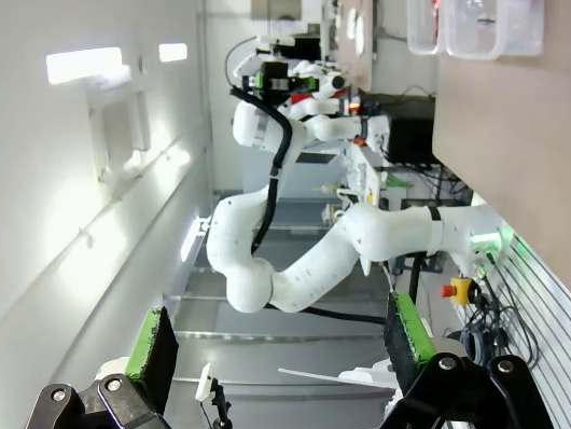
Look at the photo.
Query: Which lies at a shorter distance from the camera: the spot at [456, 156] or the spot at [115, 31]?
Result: The spot at [456, 156]
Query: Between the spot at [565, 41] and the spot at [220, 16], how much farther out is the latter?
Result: 4.94 m
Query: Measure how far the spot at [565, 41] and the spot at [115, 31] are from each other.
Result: 3.74 m
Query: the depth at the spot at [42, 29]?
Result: 2.23 m
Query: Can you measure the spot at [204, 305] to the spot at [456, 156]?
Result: 4.67 m
